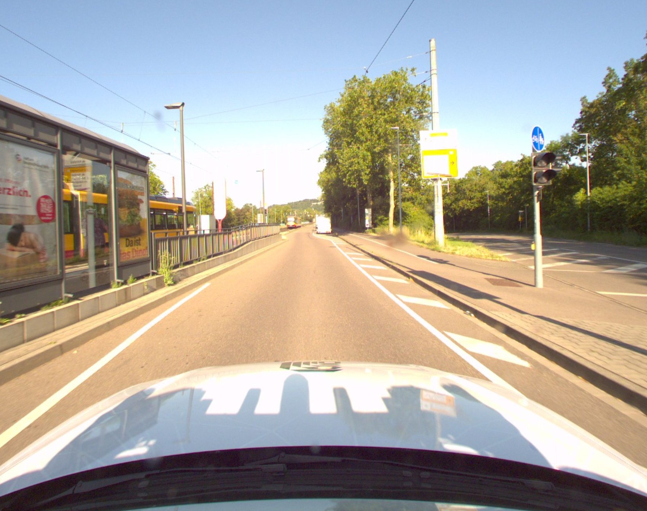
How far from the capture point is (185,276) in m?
9.66

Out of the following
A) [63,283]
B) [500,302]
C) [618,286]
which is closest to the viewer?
[63,283]

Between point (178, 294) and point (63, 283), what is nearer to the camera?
point (63, 283)

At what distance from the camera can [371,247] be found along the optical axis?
22297mm

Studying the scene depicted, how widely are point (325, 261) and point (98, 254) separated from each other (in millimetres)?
10239

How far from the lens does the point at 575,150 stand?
50.4 m

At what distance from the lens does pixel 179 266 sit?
954cm

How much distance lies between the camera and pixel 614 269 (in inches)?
478

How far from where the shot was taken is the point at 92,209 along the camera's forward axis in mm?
6034

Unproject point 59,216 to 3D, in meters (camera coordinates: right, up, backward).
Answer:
(-3.82, 0.55, -5.15)

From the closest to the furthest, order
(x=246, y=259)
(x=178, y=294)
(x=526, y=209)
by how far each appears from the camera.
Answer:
1. (x=178, y=294)
2. (x=246, y=259)
3. (x=526, y=209)

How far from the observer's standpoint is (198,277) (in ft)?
32.2

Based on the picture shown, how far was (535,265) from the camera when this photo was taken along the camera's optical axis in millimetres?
13632

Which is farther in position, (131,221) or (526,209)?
(526,209)

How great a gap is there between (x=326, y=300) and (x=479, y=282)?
400cm

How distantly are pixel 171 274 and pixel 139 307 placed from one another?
7.98 ft

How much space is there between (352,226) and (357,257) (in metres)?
50.5

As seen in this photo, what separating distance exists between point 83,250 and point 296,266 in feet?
24.4

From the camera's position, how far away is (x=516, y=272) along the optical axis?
11532 millimetres

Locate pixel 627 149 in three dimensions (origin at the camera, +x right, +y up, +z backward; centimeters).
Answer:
(2525, 883, -3163)

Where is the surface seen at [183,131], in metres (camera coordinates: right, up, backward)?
(-4.13, 3.58, -10.36)

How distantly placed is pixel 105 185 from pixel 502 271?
36.6 ft

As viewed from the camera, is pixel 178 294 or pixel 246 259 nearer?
pixel 178 294
